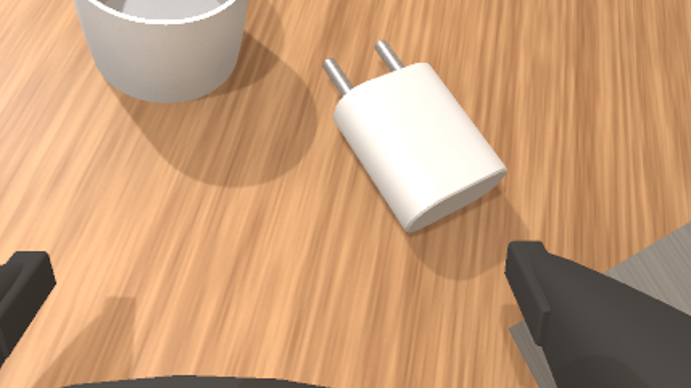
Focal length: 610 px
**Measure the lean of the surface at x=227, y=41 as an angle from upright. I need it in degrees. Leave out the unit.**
3

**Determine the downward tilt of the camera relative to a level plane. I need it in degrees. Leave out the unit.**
61

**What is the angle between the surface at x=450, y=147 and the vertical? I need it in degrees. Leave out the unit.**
90

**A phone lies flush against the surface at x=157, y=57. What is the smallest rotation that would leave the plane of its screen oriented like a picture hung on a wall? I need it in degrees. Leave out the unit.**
2

